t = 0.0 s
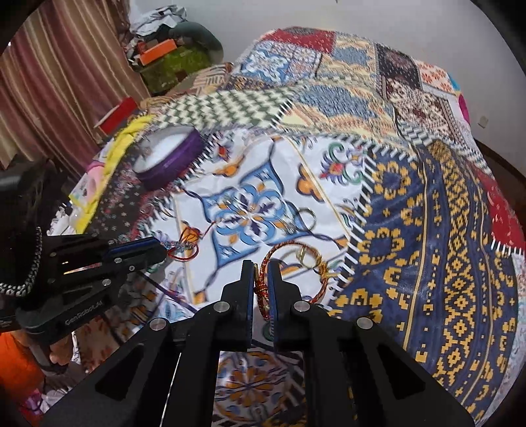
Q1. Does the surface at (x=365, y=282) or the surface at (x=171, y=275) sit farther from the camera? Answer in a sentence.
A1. Between the surface at (x=365, y=282) and the surface at (x=171, y=275), the one lying at greater depth is the surface at (x=171, y=275).

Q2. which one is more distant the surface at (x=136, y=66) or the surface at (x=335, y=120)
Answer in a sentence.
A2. In this photo, of the surface at (x=136, y=66) and the surface at (x=335, y=120), the more distant one is the surface at (x=136, y=66).

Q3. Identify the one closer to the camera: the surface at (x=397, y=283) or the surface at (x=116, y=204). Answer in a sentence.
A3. Of the surface at (x=397, y=283) and the surface at (x=116, y=204), the camera is closer to the surface at (x=397, y=283).

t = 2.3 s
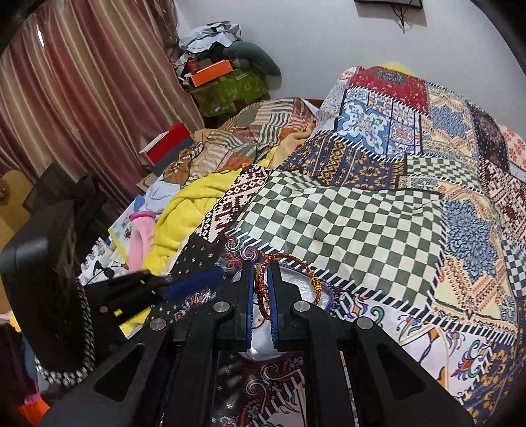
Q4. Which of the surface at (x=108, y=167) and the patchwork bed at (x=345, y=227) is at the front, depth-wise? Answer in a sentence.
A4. Comparing how far the surface at (x=108, y=167) and the patchwork bed at (x=345, y=227) are from the camera, the nearer is the patchwork bed at (x=345, y=227).

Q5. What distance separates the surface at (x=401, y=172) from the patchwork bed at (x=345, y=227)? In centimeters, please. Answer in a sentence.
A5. The segment joining the surface at (x=401, y=172) and the patchwork bed at (x=345, y=227) has a length of 20.9 cm.

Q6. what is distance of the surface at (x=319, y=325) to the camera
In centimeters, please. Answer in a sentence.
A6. The camera is separated from the surface at (x=319, y=325) by 6.5 cm.

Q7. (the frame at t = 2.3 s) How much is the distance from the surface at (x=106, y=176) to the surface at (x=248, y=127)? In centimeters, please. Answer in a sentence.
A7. A string stretched from the surface at (x=106, y=176) to the surface at (x=248, y=127) would measure 119.3 cm.

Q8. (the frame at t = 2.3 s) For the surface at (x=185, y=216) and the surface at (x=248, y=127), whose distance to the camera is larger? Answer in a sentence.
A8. Ranking the surface at (x=185, y=216) and the surface at (x=248, y=127) by depth, the farther comes out as the surface at (x=248, y=127).

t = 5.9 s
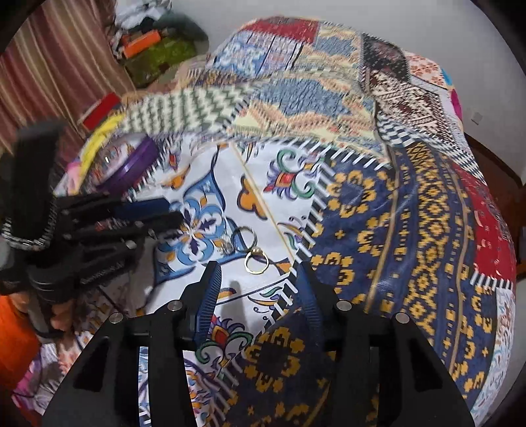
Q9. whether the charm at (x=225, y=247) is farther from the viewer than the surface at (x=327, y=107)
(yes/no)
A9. no

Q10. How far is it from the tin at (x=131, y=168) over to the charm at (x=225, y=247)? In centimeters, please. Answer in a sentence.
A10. The 3D distance between the tin at (x=131, y=168) and the charm at (x=225, y=247) comes to 15.7 cm.

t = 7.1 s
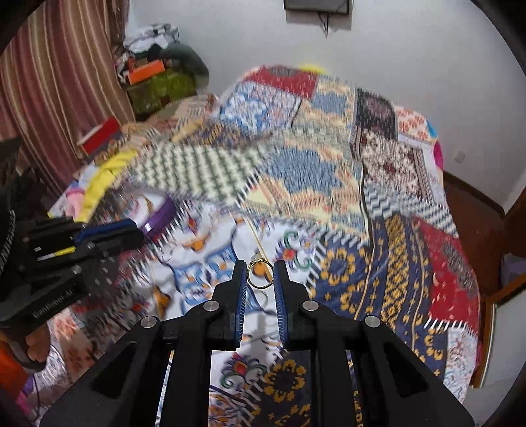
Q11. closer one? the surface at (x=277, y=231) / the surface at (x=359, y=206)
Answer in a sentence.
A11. Between the surface at (x=277, y=231) and the surface at (x=359, y=206), the one that comes first in depth is the surface at (x=277, y=231).

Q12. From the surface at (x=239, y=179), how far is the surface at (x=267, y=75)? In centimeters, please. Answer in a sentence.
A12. The direct distance between the surface at (x=239, y=179) and the surface at (x=267, y=75) works out to 52.0 cm.

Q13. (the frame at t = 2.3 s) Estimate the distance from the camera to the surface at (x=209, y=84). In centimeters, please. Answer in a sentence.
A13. The range from the camera to the surface at (x=209, y=84) is 116.1 cm.

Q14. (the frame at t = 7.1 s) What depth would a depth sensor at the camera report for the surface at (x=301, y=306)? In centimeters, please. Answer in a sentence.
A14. The surface at (x=301, y=306) appears at a camera distance of 7.6 cm.

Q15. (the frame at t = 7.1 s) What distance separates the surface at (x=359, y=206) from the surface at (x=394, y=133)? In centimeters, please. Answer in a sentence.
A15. The straight-line distance between the surface at (x=359, y=206) and the surface at (x=394, y=133) is 37.9 cm.

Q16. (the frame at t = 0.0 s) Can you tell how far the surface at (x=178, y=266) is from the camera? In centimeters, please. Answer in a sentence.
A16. From where the picture was taken, the surface at (x=178, y=266) is about 17.3 cm away.

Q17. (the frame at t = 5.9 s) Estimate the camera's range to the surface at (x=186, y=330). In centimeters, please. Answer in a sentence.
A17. The estimated depth of the surface at (x=186, y=330) from the camera is 6.5 cm.

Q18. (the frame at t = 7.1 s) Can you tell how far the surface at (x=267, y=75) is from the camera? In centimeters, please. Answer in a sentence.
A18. In camera coordinates, the surface at (x=267, y=75) has a depth of 56.9 cm.

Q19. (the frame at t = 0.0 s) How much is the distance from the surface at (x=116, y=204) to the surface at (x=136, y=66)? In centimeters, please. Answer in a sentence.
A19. Taking depth into account, the surface at (x=116, y=204) and the surface at (x=136, y=66) are 166.2 cm apart.

